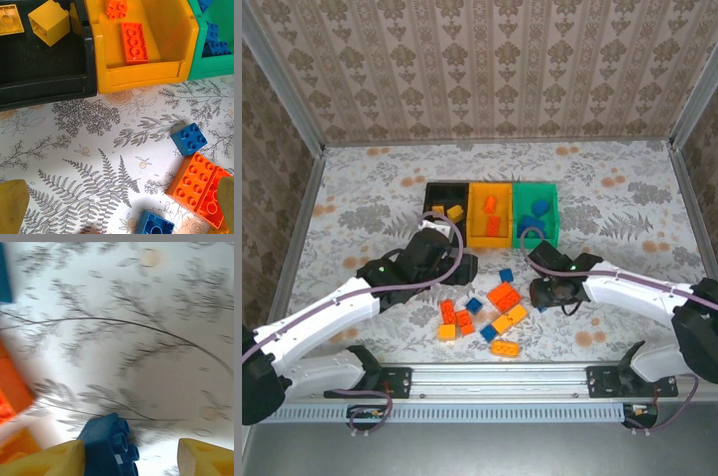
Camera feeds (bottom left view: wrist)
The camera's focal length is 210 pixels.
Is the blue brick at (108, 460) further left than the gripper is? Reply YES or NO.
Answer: YES
